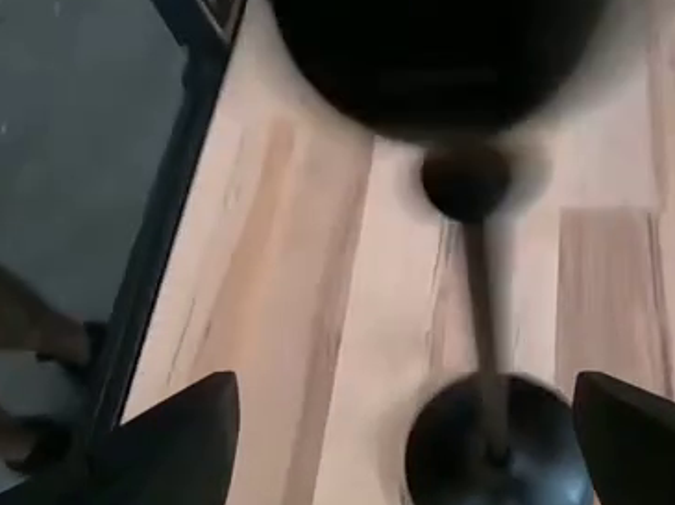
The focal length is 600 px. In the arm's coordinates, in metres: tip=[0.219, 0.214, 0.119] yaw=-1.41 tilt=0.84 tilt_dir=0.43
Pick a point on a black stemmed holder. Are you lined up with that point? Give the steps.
Black stemmed holder: pixel (500, 485)
Spot straight below the gripper: (491, 485)
Gap right in the image: about 0.003 m
Gap up in the image: about 0.000 m
Image right, in the arm's axes = (cos(yaw), sin(yaw)) = (cos(-1.41), sin(-1.41)) = (0.160, -0.987)
Image up, in the arm's axes = (-sin(yaw), cos(yaw)) = (0.987, 0.160)
Move = gap right * image right + gap up * image up = 0.003 * (0.160, -0.987) + 0.000 * (0.987, 0.160) = (0.000, -0.003) m
Goal = tip + move = (0.219, 0.214) + (0.000, -0.003) = (0.219, 0.211) m
Length of the move = sqrt(0.000^2 + (-0.003)^2) = 0.003 m
Lined up (within 0.02 m)? 0.003 < 0.02, so yes
